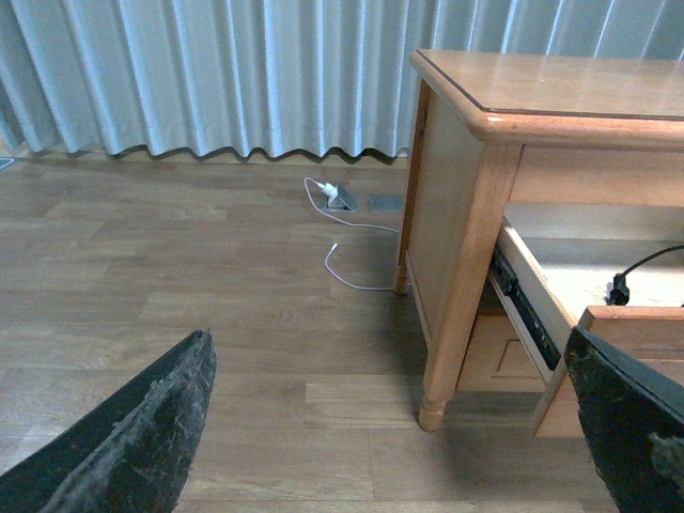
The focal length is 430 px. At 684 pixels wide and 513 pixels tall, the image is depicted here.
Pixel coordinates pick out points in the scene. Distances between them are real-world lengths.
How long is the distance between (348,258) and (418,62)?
1.825 ft

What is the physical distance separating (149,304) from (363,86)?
1.035 metres

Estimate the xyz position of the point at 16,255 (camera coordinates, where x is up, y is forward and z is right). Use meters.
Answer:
(0.018, 1.061, -0.816)

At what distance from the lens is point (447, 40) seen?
1394 millimetres

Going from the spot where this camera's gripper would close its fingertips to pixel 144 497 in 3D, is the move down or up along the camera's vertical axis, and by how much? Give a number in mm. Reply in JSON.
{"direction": "down", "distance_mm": 20}

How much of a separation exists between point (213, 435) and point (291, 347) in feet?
0.739

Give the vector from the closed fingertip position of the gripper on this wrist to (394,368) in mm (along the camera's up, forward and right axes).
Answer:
(-176, 698, 91)

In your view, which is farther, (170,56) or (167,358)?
(170,56)

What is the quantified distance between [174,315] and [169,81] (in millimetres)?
956

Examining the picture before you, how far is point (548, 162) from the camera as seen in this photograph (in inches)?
16.07

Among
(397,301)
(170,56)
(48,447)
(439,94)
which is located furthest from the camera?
(170,56)

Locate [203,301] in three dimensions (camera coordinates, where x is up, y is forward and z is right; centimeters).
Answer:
(-8.7, 94.7, -30.6)

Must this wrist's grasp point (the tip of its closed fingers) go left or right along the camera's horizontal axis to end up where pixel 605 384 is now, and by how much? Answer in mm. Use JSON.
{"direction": "right", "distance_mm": 43}

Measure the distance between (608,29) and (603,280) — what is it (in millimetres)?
1255

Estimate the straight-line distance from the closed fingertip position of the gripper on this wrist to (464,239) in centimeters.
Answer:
38.3

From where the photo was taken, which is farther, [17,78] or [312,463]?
[17,78]

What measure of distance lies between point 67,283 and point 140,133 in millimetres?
792

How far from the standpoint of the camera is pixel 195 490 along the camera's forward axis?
597 mm

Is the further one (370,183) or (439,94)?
(370,183)

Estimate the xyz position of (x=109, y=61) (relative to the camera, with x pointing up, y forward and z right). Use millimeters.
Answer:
(675, 1414, -776)

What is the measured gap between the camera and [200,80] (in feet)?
4.839

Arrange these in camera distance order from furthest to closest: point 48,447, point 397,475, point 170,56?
point 170,56 → point 397,475 → point 48,447

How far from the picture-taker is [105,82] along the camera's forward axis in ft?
4.771

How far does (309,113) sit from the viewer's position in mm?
1554

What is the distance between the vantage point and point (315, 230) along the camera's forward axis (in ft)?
4.008

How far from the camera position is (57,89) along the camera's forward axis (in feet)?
4.771

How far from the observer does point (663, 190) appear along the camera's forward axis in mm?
428
